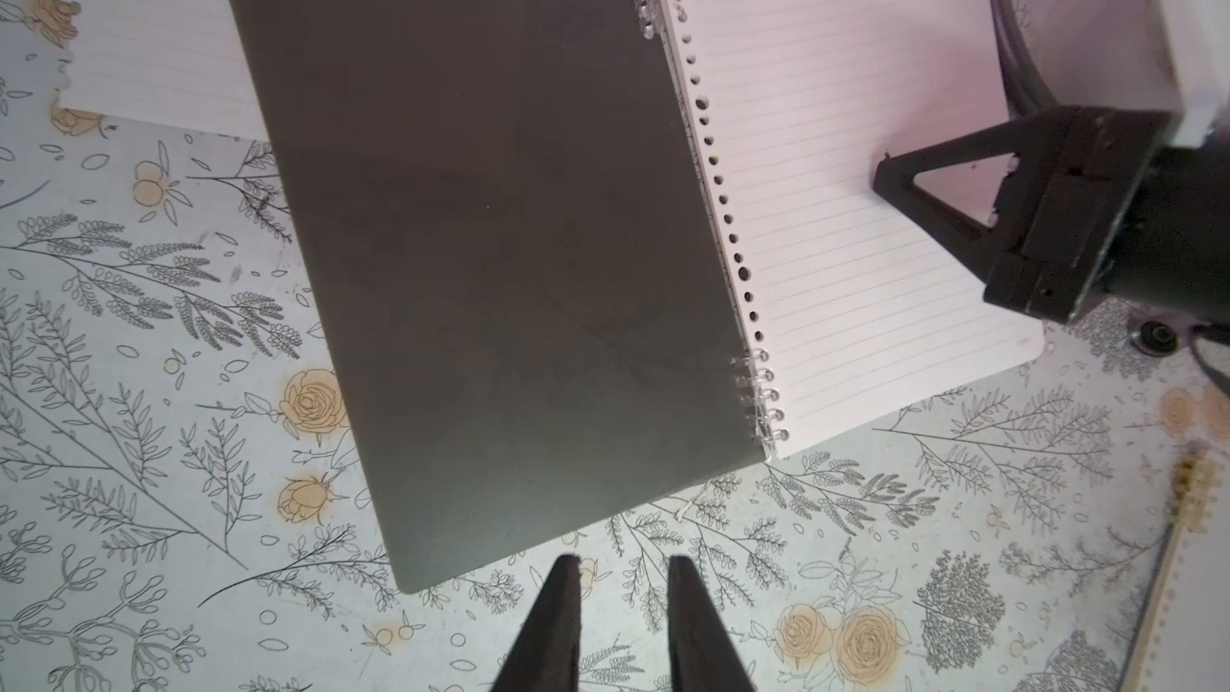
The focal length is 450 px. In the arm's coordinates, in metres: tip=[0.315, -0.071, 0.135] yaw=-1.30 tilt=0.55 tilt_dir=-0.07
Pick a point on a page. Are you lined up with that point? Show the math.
Page: at (829, 7)
Going straight down, the gripper lands at: (584, 440)
Offset right in the image ≈ 0.133 m
Offset up in the image ≈ 0.212 m
Image right, in the arm's axes = (cos(yaw), sin(yaw)) = (cos(-1.30), sin(-1.30)) = (0.267, -0.964)
Image up, in the arm's axes = (-sin(yaw), cos(yaw)) = (0.964, 0.267)
Move = offset right × image right + offset up × image up = 0.133 × (0.267, -0.964) + 0.212 × (0.964, 0.267) = (0.240, -0.072) m
Target = tip + move = (0.315, -0.071) + (0.240, -0.072) = (0.555, -0.143) m
Distance to move = √(0.240² + (-0.072)²) = 0.251 m
Lined up (within 0.02 m)? 0.251 ≥ 0.02, so no
